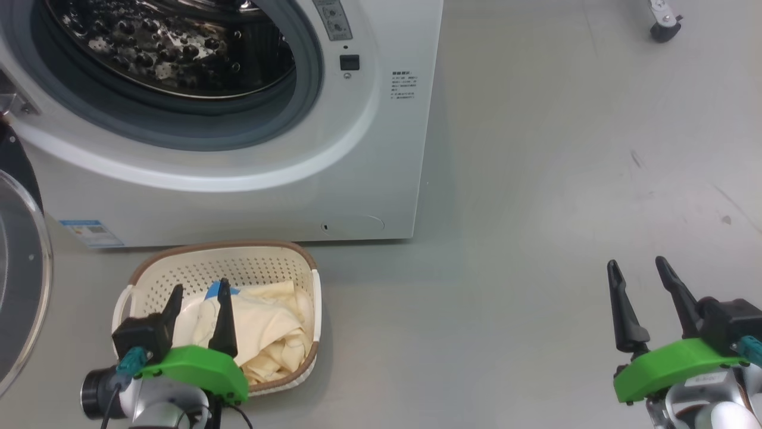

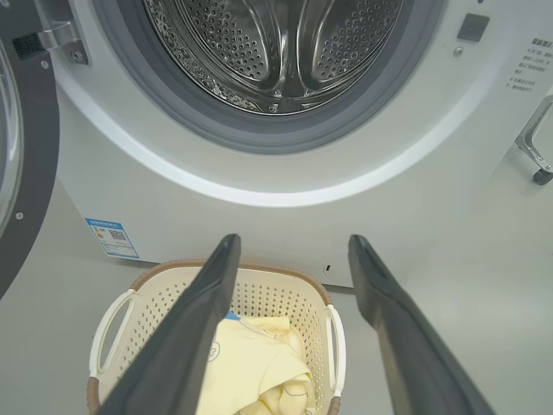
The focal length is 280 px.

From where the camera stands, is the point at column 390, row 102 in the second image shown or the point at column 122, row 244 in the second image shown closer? The point at column 390, row 102 in the second image shown
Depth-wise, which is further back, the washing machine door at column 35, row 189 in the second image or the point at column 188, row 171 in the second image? The point at column 188, row 171 in the second image
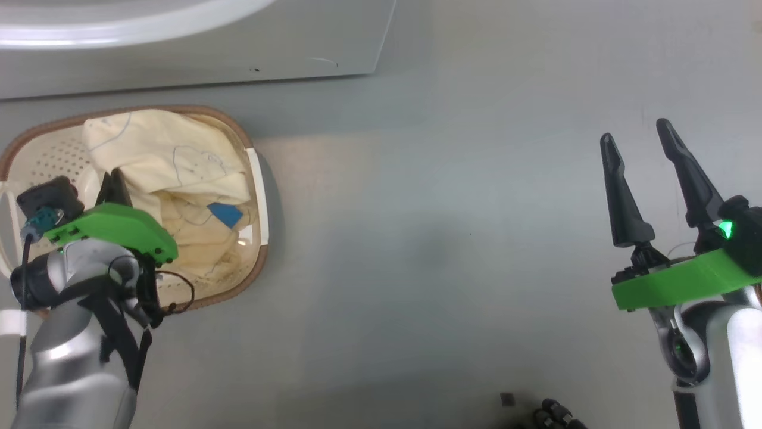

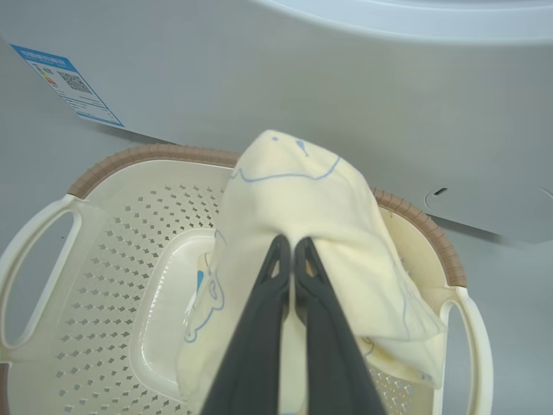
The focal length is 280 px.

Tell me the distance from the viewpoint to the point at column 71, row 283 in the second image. 55.0 centimeters
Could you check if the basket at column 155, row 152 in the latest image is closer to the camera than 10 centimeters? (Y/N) N
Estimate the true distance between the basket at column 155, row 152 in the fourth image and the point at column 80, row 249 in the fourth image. 9.3 centimeters
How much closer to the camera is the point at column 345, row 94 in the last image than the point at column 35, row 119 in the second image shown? 4.5 centimeters
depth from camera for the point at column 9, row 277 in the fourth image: 17.0 centimeters
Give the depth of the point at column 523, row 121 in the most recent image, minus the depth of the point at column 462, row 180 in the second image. -15.3 centimeters
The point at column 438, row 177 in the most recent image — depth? 27.4 centimeters
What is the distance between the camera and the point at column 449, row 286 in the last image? 19.4 centimeters
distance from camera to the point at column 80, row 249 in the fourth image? 21.9 centimeters
